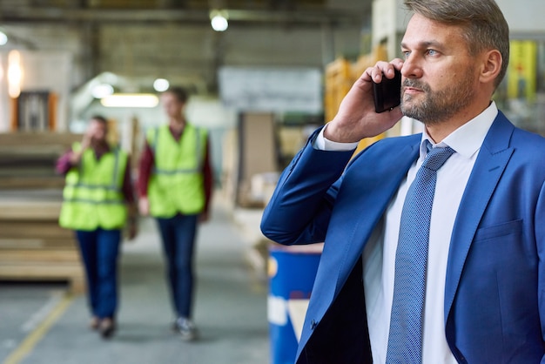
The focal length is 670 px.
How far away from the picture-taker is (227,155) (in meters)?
19.2

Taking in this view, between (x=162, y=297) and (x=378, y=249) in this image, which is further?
(x=162, y=297)

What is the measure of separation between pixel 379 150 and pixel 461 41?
0.39 m

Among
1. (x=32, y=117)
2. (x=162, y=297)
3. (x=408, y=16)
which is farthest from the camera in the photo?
(x=32, y=117)

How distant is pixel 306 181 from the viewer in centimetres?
160

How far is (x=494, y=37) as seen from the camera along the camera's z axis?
1419 millimetres

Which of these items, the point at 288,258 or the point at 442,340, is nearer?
the point at 442,340

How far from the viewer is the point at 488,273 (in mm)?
1325

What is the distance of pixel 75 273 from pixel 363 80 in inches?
235

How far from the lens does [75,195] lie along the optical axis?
5402 mm

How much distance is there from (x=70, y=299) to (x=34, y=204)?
1.16 meters

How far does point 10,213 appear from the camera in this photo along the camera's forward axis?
23.3ft

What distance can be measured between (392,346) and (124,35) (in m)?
14.8

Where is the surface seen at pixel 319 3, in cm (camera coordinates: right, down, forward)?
(96, -361, 1358)

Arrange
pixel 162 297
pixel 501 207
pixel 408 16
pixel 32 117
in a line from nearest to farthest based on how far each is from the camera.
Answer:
pixel 501 207 → pixel 408 16 → pixel 162 297 → pixel 32 117

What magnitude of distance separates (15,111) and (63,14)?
15.6 ft

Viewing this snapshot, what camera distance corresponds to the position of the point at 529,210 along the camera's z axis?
131 cm

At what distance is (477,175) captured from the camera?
139 centimetres

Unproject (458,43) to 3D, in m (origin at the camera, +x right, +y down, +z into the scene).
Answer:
(0.39, -0.29, 1.40)

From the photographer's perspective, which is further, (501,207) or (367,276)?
(367,276)

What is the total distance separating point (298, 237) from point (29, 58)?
8811 mm

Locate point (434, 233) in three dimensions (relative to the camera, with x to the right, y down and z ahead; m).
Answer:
(0.35, 0.11, 1.45)

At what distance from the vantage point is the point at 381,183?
1609mm
